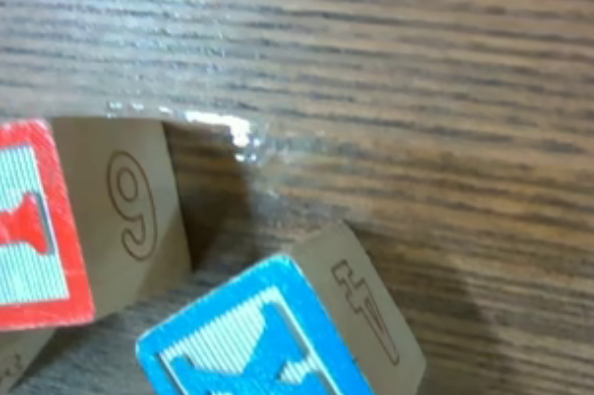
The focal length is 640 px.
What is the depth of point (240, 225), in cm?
11.7
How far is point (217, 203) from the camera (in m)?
0.117
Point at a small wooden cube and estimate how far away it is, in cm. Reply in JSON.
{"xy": [40, 199], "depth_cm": 9.1}
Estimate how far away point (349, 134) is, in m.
0.108
